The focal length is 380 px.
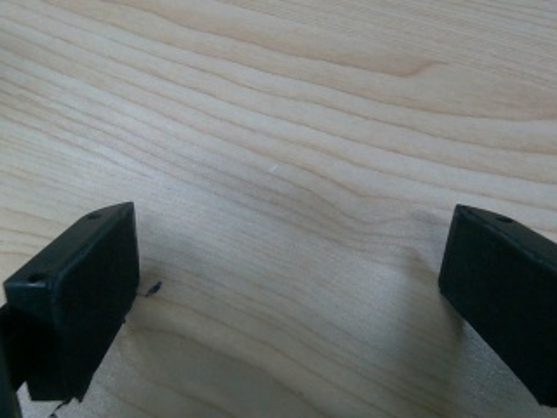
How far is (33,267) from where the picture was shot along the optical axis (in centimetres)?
6.1

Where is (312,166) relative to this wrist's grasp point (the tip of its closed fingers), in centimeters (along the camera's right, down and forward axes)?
(1.0, -2.0, 0.6)

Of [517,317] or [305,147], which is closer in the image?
[517,317]

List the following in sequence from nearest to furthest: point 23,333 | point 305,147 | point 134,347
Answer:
point 23,333 < point 134,347 < point 305,147

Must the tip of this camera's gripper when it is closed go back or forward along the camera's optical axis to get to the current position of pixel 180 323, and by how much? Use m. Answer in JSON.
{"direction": "back", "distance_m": 0.018}

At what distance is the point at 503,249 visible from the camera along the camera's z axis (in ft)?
0.244

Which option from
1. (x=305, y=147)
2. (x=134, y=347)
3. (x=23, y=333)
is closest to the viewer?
(x=23, y=333)

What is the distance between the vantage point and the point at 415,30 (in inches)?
5.95

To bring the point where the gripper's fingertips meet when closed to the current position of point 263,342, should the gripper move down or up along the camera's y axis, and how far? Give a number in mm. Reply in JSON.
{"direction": "down", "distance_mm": 27}

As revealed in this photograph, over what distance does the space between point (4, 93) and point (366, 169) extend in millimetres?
127

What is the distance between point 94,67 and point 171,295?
0.092 meters

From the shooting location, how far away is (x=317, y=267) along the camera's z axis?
104mm

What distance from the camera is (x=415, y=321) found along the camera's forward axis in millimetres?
99

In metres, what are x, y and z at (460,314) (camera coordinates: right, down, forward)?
(0.045, 0.026, 0.097)

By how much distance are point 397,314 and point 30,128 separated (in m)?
0.127

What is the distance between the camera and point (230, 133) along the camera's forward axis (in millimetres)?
123

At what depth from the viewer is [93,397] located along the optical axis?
0.085 meters

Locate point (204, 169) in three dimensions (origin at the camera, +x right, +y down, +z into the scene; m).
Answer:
(-0.023, -0.012, 0.116)

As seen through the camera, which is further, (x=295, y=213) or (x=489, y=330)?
(x=295, y=213)

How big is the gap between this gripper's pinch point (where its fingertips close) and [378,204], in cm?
3.0

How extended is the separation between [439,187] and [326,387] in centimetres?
6.7

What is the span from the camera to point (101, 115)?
124mm

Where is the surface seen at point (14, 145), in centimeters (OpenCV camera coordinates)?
(-8.6, -2.1, 11.6)

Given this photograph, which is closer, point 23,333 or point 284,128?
point 23,333

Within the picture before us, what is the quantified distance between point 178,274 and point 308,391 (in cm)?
4.4

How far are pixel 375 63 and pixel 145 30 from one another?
89 millimetres

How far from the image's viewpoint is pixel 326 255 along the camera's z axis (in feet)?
0.346
